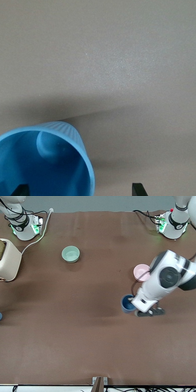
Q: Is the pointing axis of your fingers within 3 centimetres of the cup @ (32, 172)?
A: no
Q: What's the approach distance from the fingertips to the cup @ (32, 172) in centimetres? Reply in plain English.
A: To be level with the cup @ (32, 172), the gripper must still advance 4.8 centimetres.
